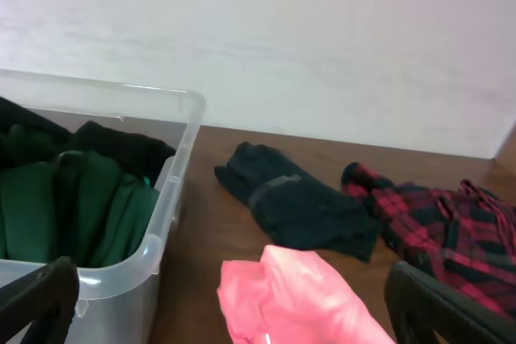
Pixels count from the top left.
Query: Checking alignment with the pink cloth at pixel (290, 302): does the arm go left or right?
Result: Right.
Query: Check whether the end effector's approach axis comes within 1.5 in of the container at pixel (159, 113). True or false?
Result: false
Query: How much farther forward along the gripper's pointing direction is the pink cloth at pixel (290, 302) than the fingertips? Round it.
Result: Estimated 4 in.
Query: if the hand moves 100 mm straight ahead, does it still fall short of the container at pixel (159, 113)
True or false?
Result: true
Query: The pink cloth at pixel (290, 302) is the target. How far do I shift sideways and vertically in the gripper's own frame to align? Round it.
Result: You'd move 2 in right and 5 in down.
